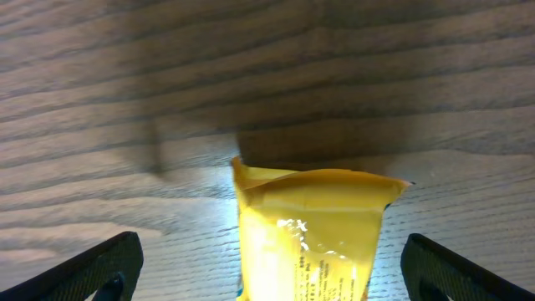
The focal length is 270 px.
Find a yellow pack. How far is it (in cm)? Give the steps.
Pixel: (311, 211)
Edges: (239, 229), (379, 229)
Apparent span = 379 - 239 = 140 px
Physical span: about 4.9 cm
Depth = focal length * physical span / apparent span = 270 * 4.9 / 140 = 9.4 cm
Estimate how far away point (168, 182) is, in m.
0.121
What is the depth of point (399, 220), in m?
0.117
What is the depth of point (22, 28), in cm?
10.5
